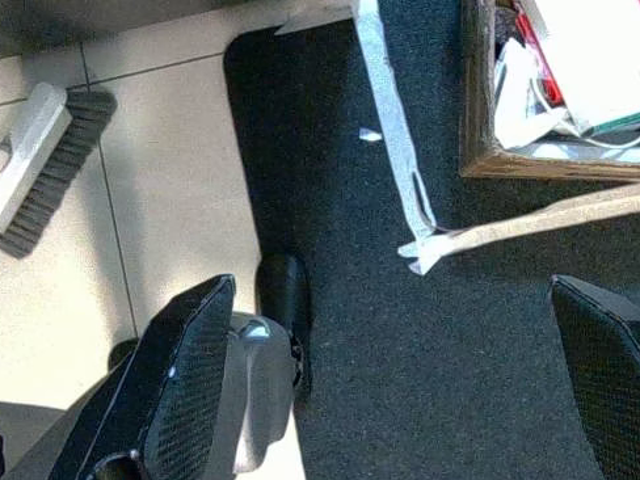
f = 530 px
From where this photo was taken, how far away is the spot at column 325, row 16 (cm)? 65.9
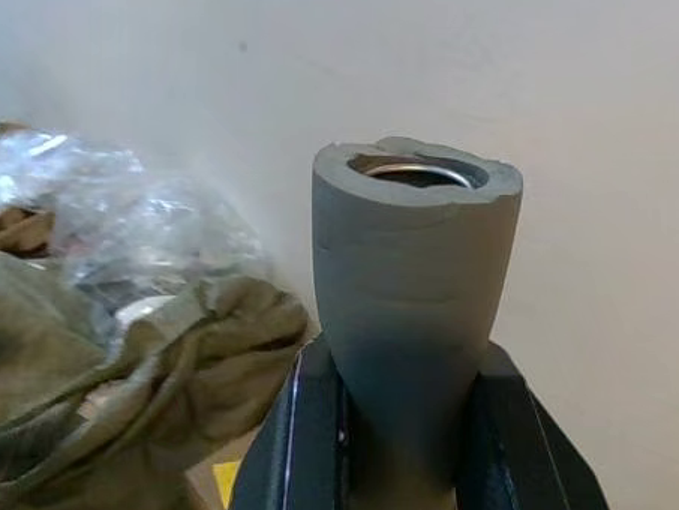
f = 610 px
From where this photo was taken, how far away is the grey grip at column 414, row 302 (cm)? 7.1
